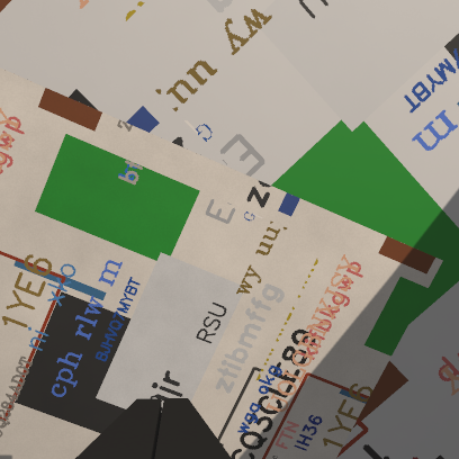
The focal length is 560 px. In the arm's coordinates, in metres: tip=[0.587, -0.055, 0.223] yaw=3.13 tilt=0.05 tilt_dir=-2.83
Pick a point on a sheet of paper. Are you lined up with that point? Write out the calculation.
Sheet of paper: pixel (81, 275)
Where the gripper would land: (168, 241)
Offset right in the picture: about -0.043 m
Offset up in the picture: about -0.015 m
Picture right, in the arm's axes = (cos(yaw), sin(yaw)) = (cos(3.13), sin(3.13)) = (-1.000, 0.012)
Picture up, in the arm's axes = (-sin(yaw), cos(yaw)) = (-0.012, -1.000)
Move = offset right * picture right + offset up * picture up = -0.043 * (-1.000, 0.012) + (-0.015) * (-0.012, -1.000) = (0.043, 0.014) m
Target = tip + move = (0.587, -0.055) + (0.043, 0.014) = (0.630, -0.041) m
Distance to move = sqrt(0.043^2 + 0.014^2) = 0.045 m
Lined up (within 0.02 m)? 0.045 >= 0.02, so no
